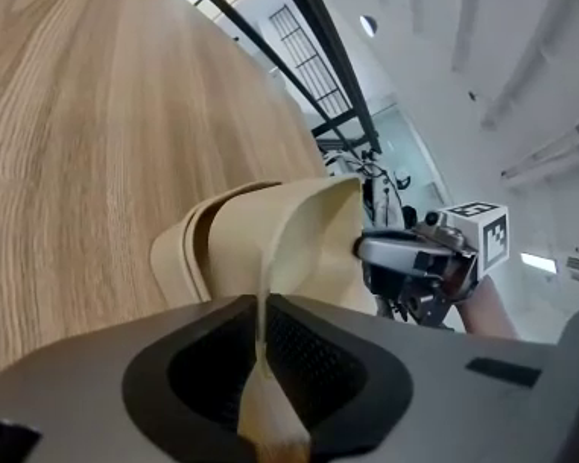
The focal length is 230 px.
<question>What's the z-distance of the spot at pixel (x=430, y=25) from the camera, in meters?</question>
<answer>I'd estimate 3.322 m.</answer>
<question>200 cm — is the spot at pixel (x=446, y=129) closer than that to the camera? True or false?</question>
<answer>False</answer>
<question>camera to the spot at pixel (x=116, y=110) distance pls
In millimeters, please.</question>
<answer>Maybe 143 mm.</answer>
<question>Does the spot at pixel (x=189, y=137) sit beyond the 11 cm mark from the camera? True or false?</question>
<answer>True</answer>
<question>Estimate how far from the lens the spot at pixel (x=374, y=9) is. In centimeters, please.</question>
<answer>393.4 cm.</answer>
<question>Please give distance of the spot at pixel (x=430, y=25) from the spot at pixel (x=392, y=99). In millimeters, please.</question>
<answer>My estimate is 2010 mm.</answer>
